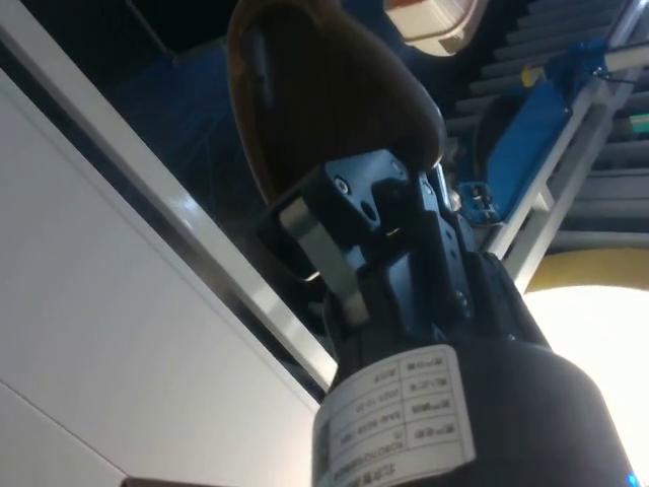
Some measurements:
1. The spot at [266, 459] is how far from the camera? Answer in m.
1.58
2. What's the distance from my viewpoint to the spot at [129, 371]? Answer in m.
1.32
3. The spot at [545, 54]: less than 2 m from camera? Yes or no?
no
4. Could you figure out which of the spot at [430, 59] and the spot at [127, 217] is farther away?
spot at [430, 59]
